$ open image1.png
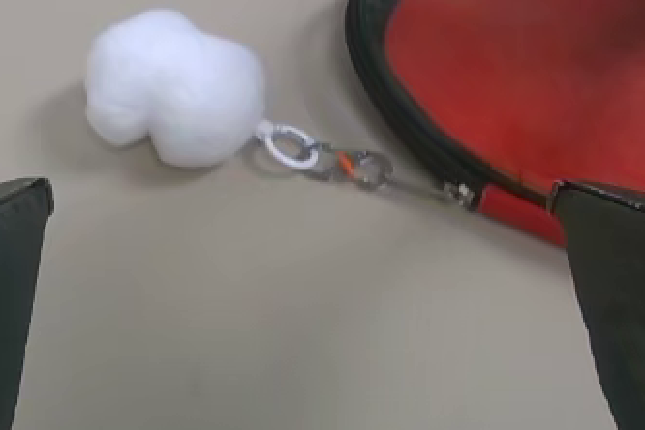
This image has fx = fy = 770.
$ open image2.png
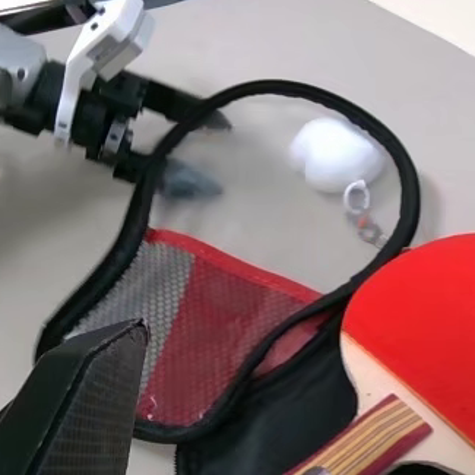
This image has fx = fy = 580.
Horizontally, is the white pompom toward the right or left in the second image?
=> right
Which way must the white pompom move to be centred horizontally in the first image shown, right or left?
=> right
